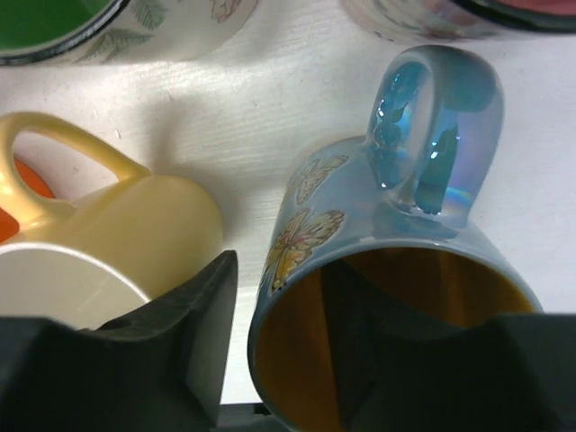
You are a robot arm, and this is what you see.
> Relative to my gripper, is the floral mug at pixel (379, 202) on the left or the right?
Right
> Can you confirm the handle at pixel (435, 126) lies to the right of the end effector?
Yep
